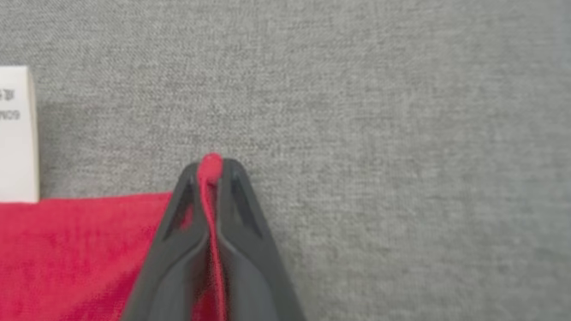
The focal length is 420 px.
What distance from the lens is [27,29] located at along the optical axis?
0.14 m

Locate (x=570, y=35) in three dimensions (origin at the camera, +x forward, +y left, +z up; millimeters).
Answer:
(135, -83, 37)

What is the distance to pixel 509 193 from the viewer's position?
11.3cm

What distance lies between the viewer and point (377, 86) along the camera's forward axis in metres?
0.13

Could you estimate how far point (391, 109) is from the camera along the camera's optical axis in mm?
124

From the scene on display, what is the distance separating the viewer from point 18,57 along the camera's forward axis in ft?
0.45

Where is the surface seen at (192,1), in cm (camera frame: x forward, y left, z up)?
(14.9, 3.4, 5.9)

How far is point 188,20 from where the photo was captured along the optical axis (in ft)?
0.47

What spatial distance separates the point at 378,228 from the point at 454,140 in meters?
0.03

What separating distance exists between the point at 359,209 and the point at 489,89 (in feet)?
0.17

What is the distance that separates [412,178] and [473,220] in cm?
1.6

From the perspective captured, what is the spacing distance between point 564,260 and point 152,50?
0.407ft

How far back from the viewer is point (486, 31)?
137 millimetres

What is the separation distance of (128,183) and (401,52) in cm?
9.0

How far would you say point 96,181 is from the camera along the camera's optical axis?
113 mm

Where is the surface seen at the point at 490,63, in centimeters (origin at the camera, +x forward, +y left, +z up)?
(13.1, -5.8, 2.8)

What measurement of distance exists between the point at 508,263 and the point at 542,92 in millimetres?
50

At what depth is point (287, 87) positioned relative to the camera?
5.06 inches
